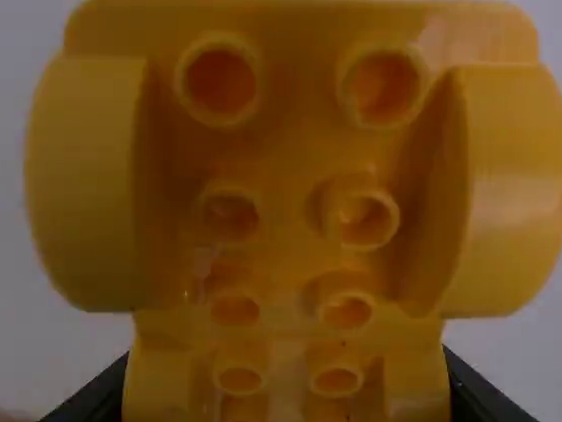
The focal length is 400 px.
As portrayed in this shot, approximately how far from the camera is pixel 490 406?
0.206 ft

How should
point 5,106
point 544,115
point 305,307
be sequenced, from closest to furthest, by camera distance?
point 544,115, point 305,307, point 5,106

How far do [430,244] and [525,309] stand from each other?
0.203 meters

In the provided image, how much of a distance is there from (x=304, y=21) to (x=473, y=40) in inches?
0.86

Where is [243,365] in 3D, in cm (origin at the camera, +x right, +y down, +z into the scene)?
(-0.7, 2.7, 7.0)

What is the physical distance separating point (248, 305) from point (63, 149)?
37mm

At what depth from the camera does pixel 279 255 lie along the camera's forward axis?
0.208ft

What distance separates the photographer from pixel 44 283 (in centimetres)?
19.8

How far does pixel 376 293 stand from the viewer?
0.064 metres

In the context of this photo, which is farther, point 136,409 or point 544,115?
point 136,409

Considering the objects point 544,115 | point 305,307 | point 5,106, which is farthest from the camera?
point 5,106

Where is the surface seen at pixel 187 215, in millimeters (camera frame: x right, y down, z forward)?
(-14, 1, 60)

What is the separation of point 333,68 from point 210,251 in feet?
0.107

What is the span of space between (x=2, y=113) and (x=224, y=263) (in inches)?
6.12

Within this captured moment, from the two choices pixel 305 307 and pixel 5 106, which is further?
pixel 5 106

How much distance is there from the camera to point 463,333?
0.220 metres

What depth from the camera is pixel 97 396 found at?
0.068 meters

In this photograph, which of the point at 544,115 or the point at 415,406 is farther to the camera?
the point at 415,406

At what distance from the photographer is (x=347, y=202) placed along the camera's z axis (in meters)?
0.057

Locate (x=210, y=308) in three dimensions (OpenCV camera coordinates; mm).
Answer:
(-12, 16, 67)

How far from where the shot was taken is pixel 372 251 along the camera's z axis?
0.063 meters

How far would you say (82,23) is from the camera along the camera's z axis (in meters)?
0.049
